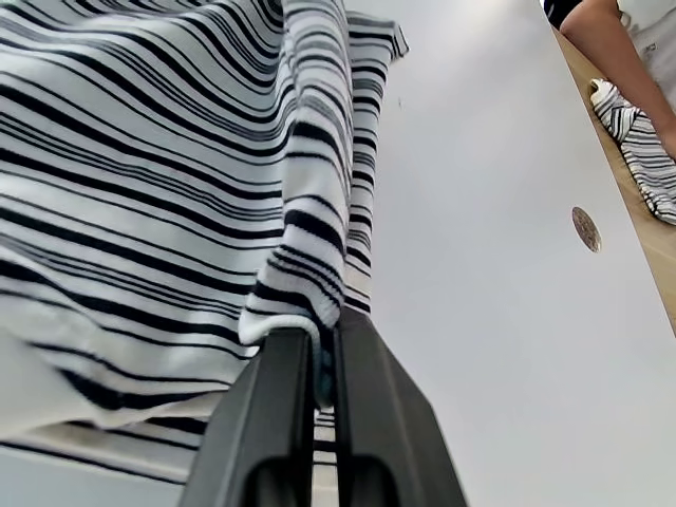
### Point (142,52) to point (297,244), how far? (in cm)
12.2 cm

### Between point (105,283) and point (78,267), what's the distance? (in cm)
1.0 cm

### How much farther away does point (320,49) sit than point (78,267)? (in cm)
4.0 cm

